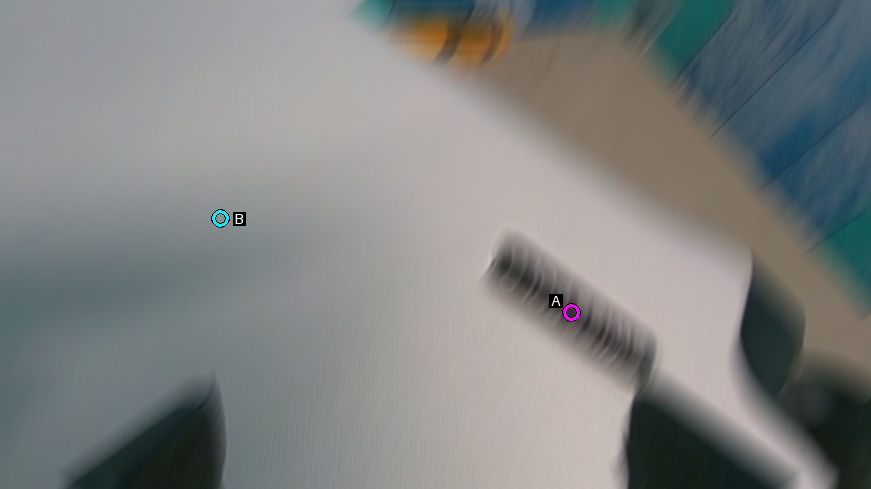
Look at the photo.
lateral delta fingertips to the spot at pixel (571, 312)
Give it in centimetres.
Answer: Around 4.3 cm right.
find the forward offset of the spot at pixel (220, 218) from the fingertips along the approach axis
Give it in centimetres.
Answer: Approximately 7.2 cm.
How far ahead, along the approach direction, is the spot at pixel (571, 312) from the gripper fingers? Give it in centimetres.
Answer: Close to 7.9 cm.
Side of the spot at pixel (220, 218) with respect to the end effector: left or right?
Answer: left
